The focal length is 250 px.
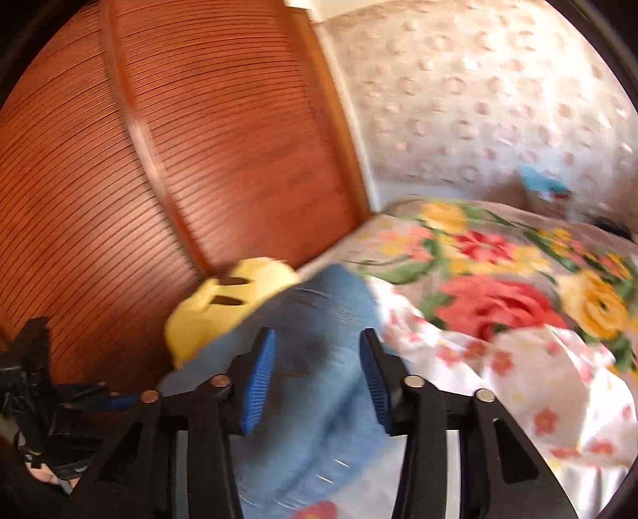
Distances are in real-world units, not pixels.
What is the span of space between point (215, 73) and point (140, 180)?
0.426 meters

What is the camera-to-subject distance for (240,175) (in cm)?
73.0

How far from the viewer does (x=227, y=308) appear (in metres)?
0.602

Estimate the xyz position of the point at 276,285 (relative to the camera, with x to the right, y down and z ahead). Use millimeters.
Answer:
(-106, 27, 661)

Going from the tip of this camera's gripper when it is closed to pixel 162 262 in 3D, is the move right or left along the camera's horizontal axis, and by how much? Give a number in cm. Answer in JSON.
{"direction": "left", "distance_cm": 44.3}

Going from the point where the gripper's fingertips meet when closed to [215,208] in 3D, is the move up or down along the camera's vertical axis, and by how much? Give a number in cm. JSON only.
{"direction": "up", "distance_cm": 23.6}

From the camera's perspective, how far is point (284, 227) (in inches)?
35.41

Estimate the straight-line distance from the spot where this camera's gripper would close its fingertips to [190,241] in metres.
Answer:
0.655

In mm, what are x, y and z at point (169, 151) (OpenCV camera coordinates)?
(-411, -346, 546)

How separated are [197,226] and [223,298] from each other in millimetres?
230

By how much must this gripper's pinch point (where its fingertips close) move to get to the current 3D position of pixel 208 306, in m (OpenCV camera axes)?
(-0.283, 0.043, 0.479)

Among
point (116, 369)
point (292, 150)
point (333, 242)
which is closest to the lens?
point (116, 369)

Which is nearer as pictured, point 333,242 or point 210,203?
point 210,203

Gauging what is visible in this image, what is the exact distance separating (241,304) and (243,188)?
383 millimetres

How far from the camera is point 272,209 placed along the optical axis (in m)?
0.848

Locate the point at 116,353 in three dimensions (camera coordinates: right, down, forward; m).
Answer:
(-0.586, 0.226, 0.527)

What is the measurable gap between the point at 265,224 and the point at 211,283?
0.277 m

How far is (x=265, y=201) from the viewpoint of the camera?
81.8 centimetres

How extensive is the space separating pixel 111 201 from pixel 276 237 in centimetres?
57.6

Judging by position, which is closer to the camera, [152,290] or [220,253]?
[152,290]

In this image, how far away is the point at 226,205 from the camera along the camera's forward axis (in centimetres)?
71.7

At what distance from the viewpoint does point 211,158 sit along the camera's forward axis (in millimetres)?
644

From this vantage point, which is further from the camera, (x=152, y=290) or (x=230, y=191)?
(x=230, y=191)

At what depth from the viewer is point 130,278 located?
0.552m

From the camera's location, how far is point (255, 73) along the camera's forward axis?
657mm

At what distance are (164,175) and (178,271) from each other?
285mm

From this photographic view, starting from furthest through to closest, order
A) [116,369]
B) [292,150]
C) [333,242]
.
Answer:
[333,242] > [292,150] > [116,369]
